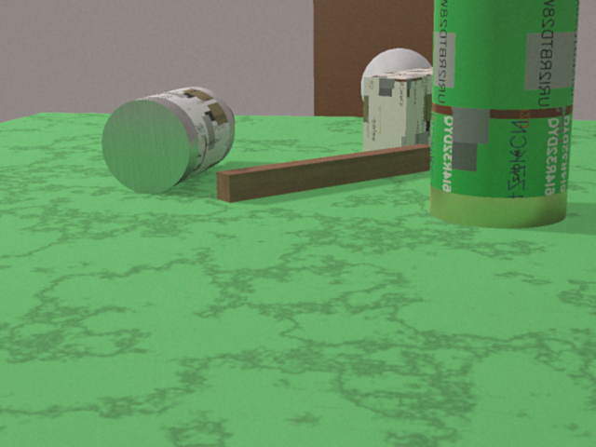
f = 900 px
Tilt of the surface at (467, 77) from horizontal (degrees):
90
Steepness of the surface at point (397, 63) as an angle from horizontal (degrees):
48
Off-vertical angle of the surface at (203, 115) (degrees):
32
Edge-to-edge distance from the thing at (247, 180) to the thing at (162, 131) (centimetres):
2.0
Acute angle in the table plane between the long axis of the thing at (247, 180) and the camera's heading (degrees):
54
